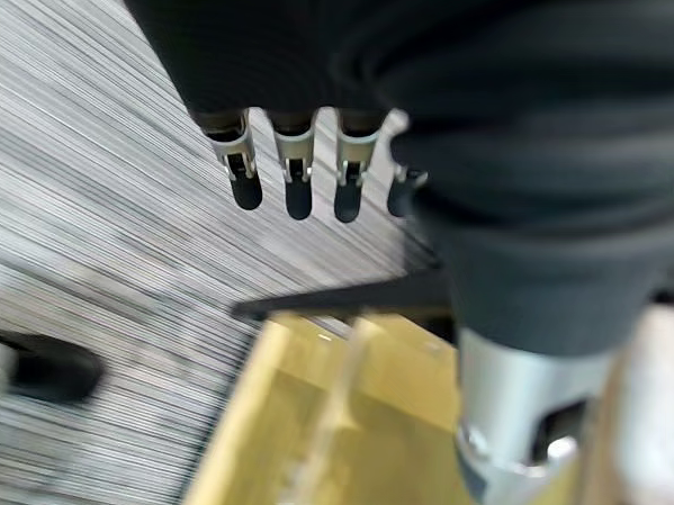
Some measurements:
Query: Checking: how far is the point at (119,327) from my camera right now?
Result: Around 0.438 meters.
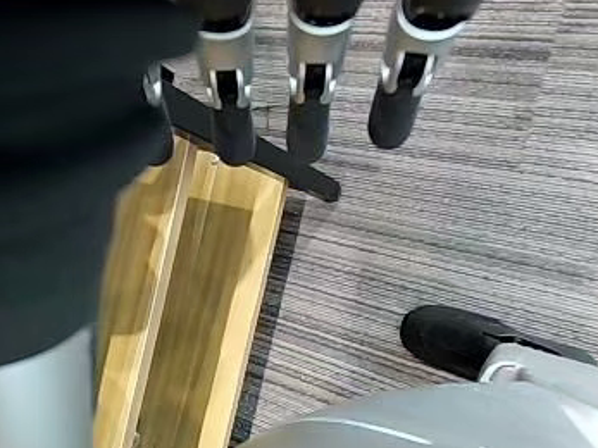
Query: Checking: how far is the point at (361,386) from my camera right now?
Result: Around 0.600 meters.
